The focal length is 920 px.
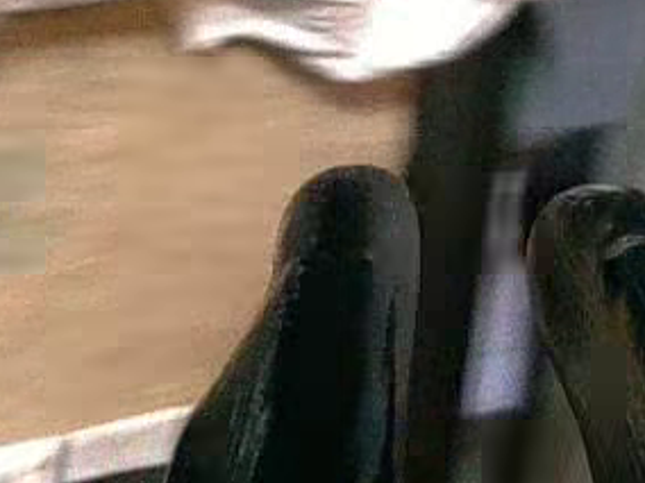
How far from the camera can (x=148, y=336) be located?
1.710 ft

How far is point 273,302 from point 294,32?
1.093ft

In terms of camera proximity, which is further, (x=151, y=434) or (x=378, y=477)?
(x=151, y=434)

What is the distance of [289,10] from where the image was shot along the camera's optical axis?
15.07 inches

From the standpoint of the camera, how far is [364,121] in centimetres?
47.6

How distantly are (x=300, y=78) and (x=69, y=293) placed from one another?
0.165 metres

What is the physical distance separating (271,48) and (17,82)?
0.115 meters

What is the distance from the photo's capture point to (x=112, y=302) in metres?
0.501

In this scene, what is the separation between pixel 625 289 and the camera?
7.3 centimetres

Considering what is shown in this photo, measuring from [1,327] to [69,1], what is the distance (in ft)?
0.619

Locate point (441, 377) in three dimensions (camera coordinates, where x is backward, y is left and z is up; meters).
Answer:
(-0.643, -0.084, -0.094)

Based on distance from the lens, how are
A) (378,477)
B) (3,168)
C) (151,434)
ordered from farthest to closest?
(151,434)
(3,168)
(378,477)

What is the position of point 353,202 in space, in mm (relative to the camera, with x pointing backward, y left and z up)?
(-89, -3, 4)

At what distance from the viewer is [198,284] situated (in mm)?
509

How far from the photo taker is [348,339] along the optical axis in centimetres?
6.9

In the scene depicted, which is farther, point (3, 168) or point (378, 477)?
point (3, 168)

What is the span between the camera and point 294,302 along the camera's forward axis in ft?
0.239

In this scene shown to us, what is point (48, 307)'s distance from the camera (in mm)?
493

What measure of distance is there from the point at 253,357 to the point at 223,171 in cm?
40.6

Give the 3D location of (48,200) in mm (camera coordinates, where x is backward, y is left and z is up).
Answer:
(-454, 131, 21)

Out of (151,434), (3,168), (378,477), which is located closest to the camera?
(378,477)
